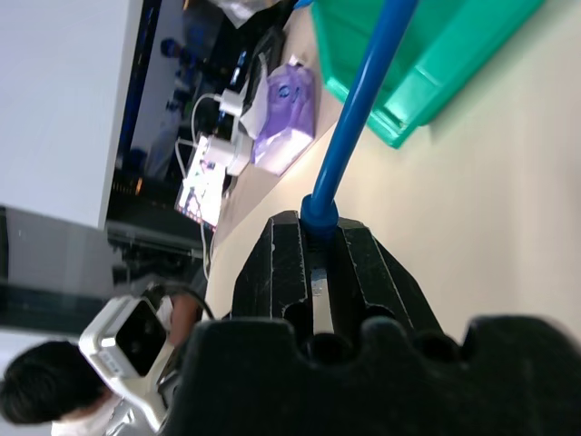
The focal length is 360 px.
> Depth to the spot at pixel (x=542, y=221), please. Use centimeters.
16.4
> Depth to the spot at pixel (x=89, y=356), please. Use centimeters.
22.1
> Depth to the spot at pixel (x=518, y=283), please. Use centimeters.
16.5
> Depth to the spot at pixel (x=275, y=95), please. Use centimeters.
44.1
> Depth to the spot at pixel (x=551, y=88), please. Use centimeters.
17.6
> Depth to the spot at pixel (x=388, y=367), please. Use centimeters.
5.2
